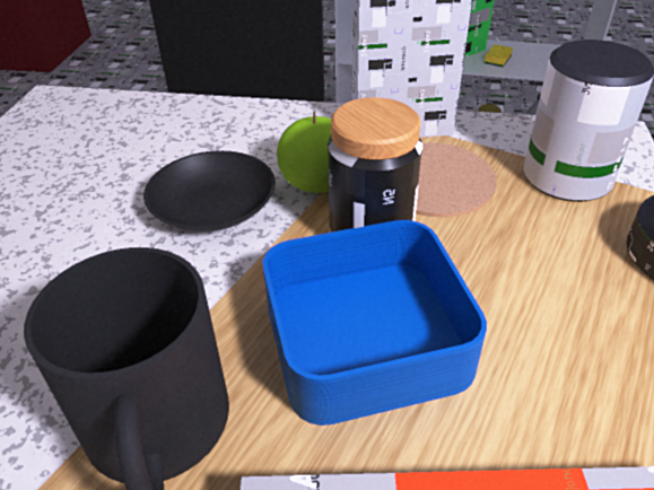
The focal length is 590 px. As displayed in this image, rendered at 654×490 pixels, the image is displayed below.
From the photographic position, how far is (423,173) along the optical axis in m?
0.512

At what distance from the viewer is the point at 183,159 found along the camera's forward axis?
50.6 centimetres

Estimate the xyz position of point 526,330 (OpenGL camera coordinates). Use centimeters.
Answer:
(13.0, -5.5, -38.7)

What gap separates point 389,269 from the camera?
1.399 feet

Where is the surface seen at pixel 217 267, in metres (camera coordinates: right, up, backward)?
(-0.080, -0.016, -0.438)

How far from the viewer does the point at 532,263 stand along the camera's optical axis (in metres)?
0.432

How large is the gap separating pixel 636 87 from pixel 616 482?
0.899 feet

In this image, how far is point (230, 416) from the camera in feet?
1.131

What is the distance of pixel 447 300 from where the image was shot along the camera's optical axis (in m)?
0.386

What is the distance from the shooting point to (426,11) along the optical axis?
0.481 m

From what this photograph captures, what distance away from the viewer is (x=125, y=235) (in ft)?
1.531

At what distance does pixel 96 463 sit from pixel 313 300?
16.2cm

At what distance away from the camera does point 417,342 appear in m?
0.377

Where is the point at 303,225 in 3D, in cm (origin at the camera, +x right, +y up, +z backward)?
(-1.9, 1.6, -46.9)
